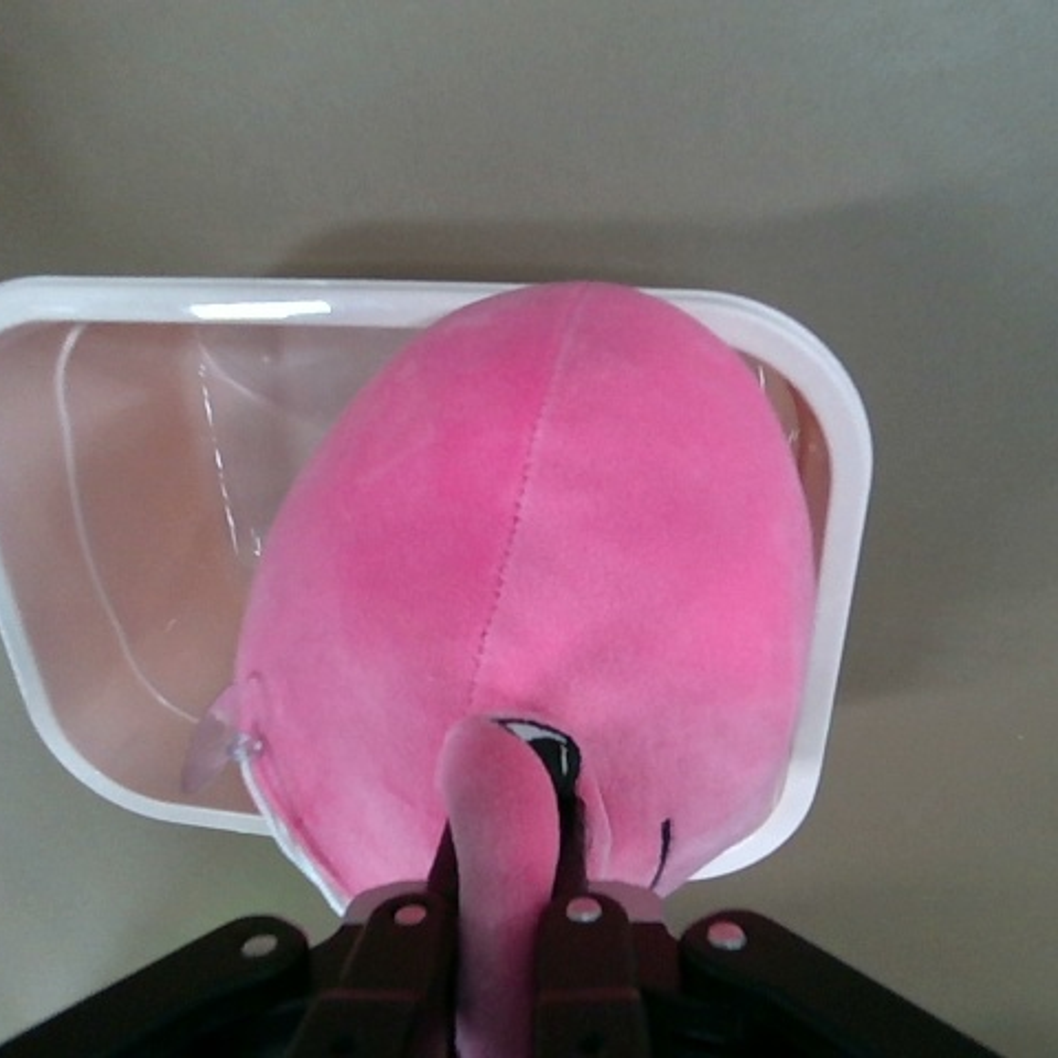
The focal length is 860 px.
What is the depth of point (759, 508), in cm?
19.7
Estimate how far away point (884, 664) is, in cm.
45.5
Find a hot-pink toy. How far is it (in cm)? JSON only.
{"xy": [536, 560], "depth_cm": 17.4}
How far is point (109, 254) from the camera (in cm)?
40.7
